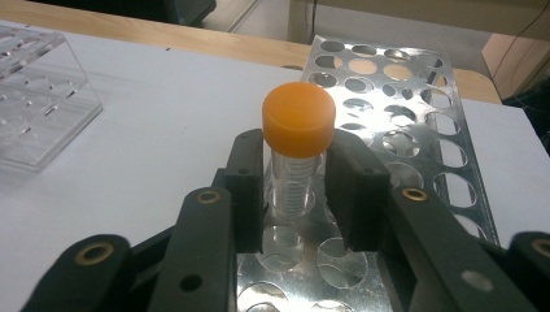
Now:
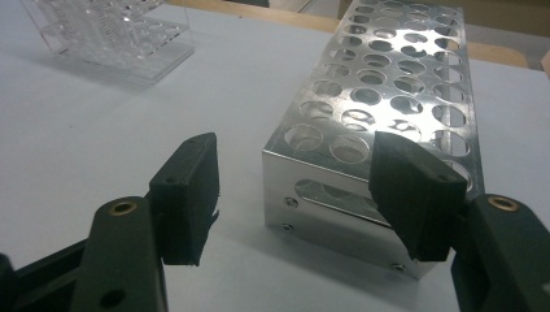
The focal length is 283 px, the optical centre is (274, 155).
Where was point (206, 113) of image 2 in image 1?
[117, 219]
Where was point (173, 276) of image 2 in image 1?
out of view
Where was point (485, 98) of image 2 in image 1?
hidden
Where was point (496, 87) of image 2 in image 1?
[476, 134]
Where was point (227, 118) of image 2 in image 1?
[147, 225]
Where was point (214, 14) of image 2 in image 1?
[134, 46]
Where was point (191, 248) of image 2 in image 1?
on the gripper
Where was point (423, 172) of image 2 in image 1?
on the gripper
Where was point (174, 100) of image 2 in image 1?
[69, 199]
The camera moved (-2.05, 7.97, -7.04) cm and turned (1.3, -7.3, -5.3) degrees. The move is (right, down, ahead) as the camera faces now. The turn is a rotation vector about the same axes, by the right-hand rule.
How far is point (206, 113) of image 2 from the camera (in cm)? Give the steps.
Same point in image 1: (117, 219)
Lens distortion: small
Corrected for the turn = (117, 219) rotated by (-1.3, 7.3, 5.3) degrees = (156, 209)
Disparity in y = 209 - 113 = 96 px
Pixels from centre = 209 - 155 = 54 px
Depth = (focal length * move down - pixels from centre * move ahead) / disparity = (283 * 7.97 - 54 * (-7.04)) / 96 = (2255.51 - (-380.16)) / 96 = 2635.67 / 96 = 27.5 cm
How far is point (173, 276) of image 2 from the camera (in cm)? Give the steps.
Same point in image 1: out of view, so can't triangulate
Depth by eye: about 16.9 cm
